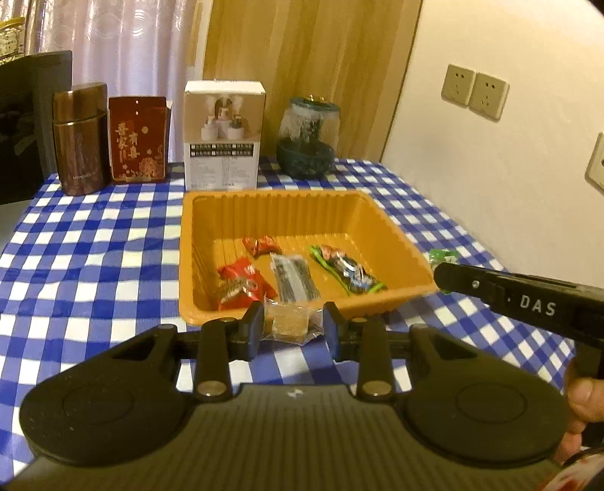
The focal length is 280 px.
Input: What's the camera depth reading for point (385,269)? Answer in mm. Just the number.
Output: 368
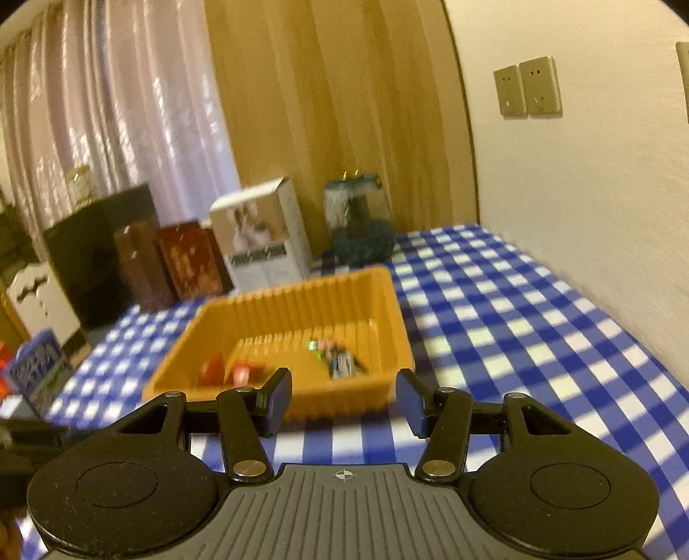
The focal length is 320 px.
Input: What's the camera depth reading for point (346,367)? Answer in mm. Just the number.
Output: 337
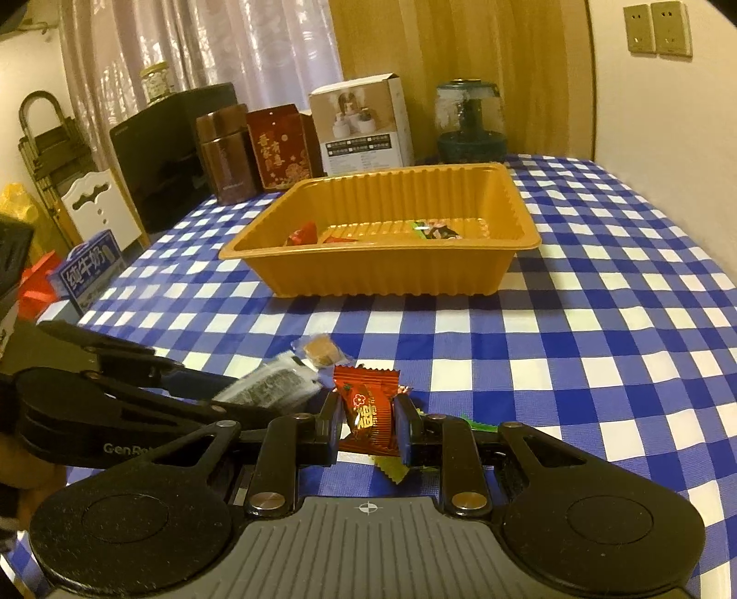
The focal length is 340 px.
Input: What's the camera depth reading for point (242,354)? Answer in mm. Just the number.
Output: 285
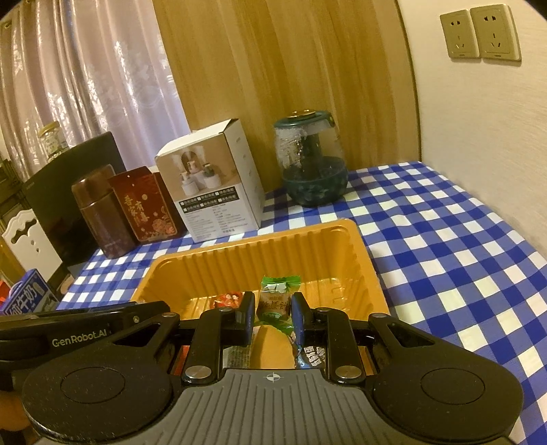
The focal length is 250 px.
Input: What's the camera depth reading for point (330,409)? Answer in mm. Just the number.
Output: 44
